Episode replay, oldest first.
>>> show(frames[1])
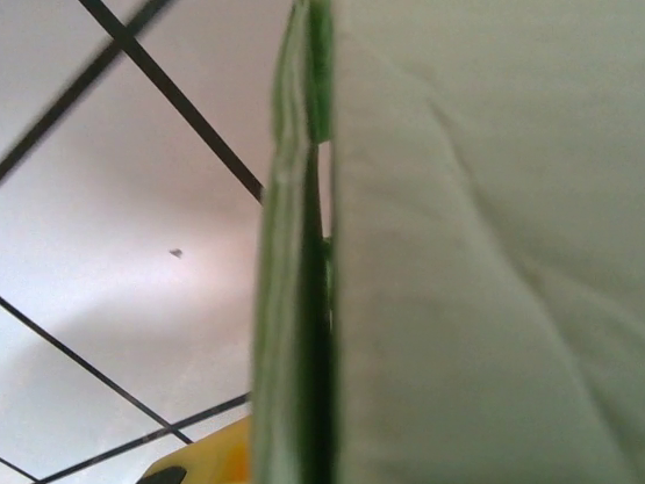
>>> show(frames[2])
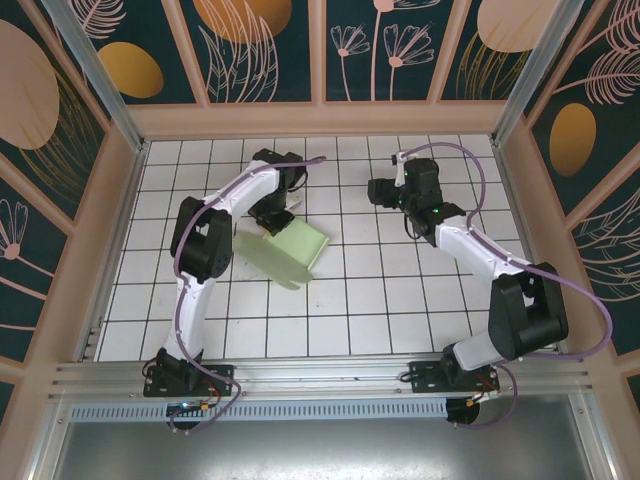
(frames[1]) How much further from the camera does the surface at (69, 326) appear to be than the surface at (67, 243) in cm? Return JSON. {"answer_cm": 2.1}
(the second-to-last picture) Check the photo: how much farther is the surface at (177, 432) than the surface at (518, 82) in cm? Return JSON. {"answer_cm": 9.0}
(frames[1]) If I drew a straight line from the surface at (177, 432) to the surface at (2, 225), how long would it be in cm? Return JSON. {"answer_cm": 9.8}
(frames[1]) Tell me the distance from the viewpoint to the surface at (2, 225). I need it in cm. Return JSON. {"answer_cm": 13.1}
